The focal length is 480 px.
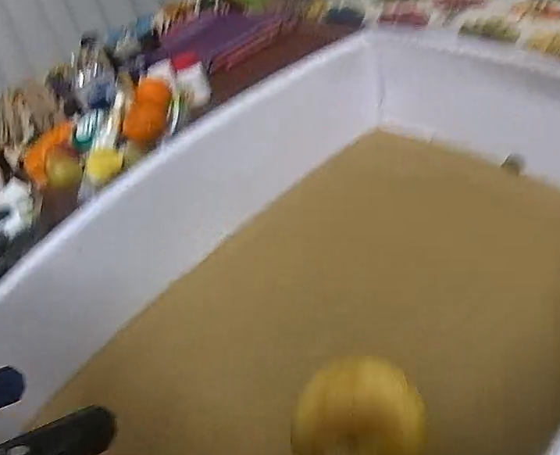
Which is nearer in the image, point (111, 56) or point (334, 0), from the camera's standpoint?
point (111, 56)

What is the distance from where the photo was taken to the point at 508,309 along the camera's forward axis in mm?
267

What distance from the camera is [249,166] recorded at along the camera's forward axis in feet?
1.250

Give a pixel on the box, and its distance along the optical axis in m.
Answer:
(79,244), 0.304 m

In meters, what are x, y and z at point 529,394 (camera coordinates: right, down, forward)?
(0.134, 0.085, 0.221)

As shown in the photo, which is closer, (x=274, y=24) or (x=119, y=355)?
(x=119, y=355)

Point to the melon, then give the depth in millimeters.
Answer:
[358, 428], 187 millimeters

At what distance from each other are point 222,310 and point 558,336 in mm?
220

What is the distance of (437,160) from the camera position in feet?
1.297

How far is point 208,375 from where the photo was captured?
0.291 meters

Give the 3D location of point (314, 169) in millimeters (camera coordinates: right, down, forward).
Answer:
(30, -52, 428)

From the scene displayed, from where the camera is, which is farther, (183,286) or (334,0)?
(334,0)

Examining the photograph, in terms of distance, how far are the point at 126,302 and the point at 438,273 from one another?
22.3 centimetres

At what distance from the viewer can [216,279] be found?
1.165ft

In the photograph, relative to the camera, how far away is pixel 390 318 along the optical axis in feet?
0.937

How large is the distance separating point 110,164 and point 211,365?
1.330ft

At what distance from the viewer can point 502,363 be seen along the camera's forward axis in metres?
0.240

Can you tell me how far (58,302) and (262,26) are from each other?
886mm

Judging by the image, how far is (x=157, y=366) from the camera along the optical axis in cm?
30.9
